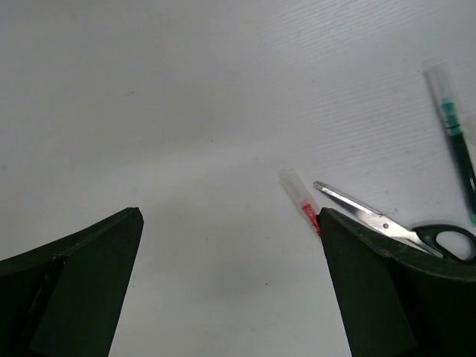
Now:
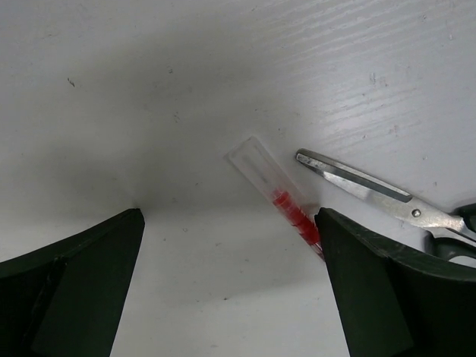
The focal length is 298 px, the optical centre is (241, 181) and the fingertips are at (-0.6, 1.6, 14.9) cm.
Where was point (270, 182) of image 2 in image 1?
[301, 196]
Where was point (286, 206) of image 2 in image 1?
[309, 212]
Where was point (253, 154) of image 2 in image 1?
[292, 178]
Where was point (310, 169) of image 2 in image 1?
[322, 192]
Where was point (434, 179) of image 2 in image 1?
[395, 206]
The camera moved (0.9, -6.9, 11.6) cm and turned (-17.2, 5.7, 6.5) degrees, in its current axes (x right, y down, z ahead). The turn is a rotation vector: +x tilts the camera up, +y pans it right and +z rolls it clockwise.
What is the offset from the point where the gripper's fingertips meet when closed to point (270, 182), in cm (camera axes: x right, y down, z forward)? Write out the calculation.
Match in image 1: (301, 196)
Lens distortion: small
Without the rotation = (301, 196) rotated by (17.2, -5.7, -6.5) degrees = (268, 100)
Parallax in y = 100 - 182 = -82 px
Pixels from centre = 100 - 181 = -81 px
Depth = (focal length * move down - pixels from centre * move ahead) / parallax = (298 * (-6.9) - (-81) * 11.6) / (-82) = (-2056.2 - (-939.6)) / (-82) = -1116.6 / (-82) = 13.6 cm
Right of the camera = (x - centre x) * depth / focal length = (270 - 241) * 13.6 / 298 = 1.3 cm
Down from the camera = (y - centre y) * depth / focal length = (182 - 181) * 13.6 / 298 = 0.0 cm
From the fingertips = (right, down, depth) - fingertips = (1.3, 0.0, 13.6) - (-0.6, 1.6, 14.9) = (1.9, -1.6, -1.3) cm
Is that point where the fingertips would close? no
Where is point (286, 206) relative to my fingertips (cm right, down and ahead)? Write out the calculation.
Match in image 1: (309, 212)
Lens distortion: small
Without the rotation = (309, 212) rotated by (17.2, -5.7, -6.5) degrees = (277, 116)
Parallax in y = 116 - 206 = -90 px
Pixels from centre = 116 - 181 = -65 px
Depth = (focal length * move down - pixels from centre * move ahead) / parallax = (298 * (-6.9) - (-65) * 11.6) / (-90) = (-2056.2 - (-754)) / (-90) = -1302.2 / (-90) = 14.5 cm
Right of the camera = (x - centre x) * depth / focal length = (286 - 241) * 14.5 / 298 = 2.2 cm
Down from the camera = (y - centre y) * depth / focal length = (206 - 181) * 14.5 / 298 = 1.2 cm
From the fingertips = (right, down, depth) - fingertips = (2.2, 1.2, 14.5) - (-0.6, 1.6, 14.9) = (2.8, -0.4, -0.4) cm
Is that point where the fingertips would close? maybe
